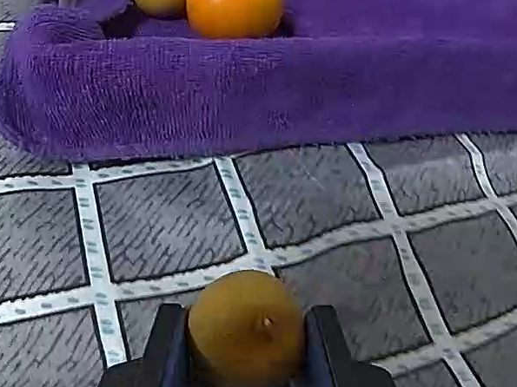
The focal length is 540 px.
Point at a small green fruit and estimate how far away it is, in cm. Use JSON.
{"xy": [248, 344], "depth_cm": 10.6}
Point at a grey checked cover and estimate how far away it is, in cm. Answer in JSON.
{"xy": [472, 243], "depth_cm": 14.9}
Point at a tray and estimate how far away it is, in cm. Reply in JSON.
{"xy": [341, 95], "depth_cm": 15.2}
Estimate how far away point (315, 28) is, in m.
0.20
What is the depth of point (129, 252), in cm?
13.6
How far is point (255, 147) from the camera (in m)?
0.16
